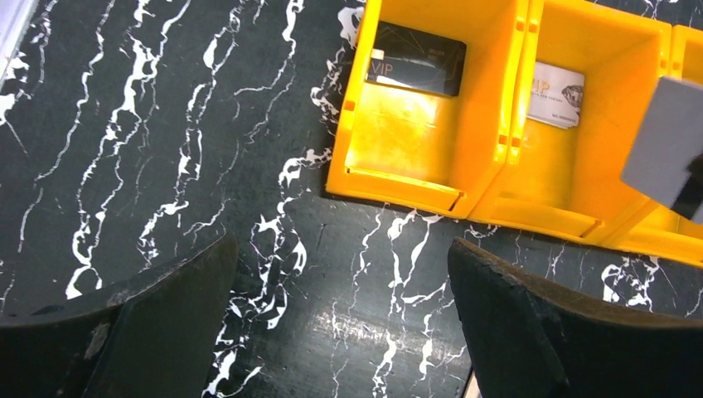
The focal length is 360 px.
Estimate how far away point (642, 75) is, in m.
0.287
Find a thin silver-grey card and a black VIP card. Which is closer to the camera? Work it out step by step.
Thin silver-grey card: at (667, 145), depth ≈ 21.1 cm
Black VIP card: at (415, 58), depth ≈ 33.1 cm
Comparison: 21.1 < 33.1
Closer to the camera: thin silver-grey card
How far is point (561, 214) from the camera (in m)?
0.291
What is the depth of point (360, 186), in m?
0.285
